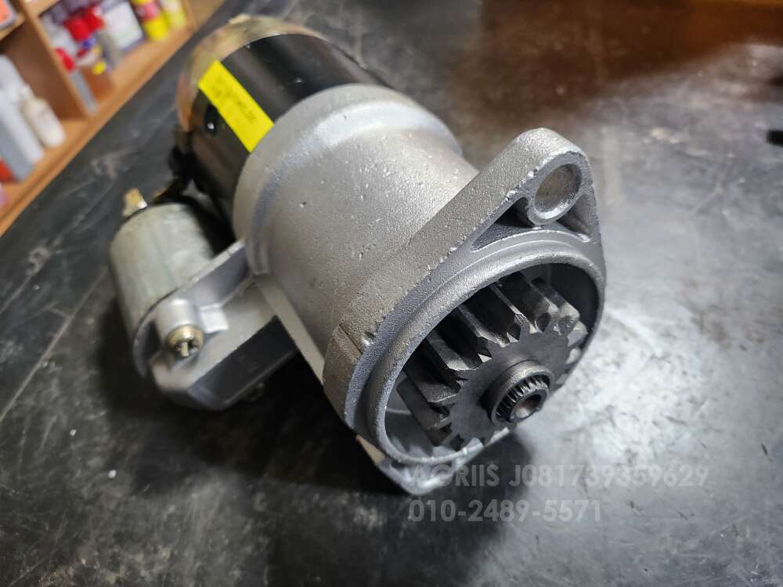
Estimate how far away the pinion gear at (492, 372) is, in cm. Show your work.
Edge pixels: (417, 423), (574, 306)
Actual size ≈ 5.0 cm
Size in the image = √((574 − 417)² + (423 − 306)²) = 196 px
Focal length ≈ 540 px
Depth = focal length × actual size ÷ size in the image = 540 × 5.0 ÷ 196 = 13.8 cm
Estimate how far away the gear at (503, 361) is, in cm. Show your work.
Edge pixels: (416, 421), (573, 306)
Actual size ≈ 5.0 cm
Size in the image = √((573 − 416)² + (421 − 306)²) = 195 px
Depth = focal length × actual size ÷ size in the image = 540 × 5.0 ÷ 195 = 13.8 cm
